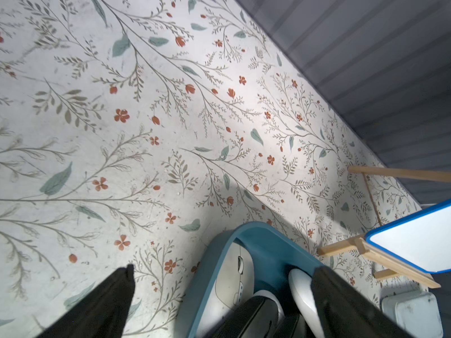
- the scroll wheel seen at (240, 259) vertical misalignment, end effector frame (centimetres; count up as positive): -10.4
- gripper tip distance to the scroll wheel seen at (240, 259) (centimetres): 14.2
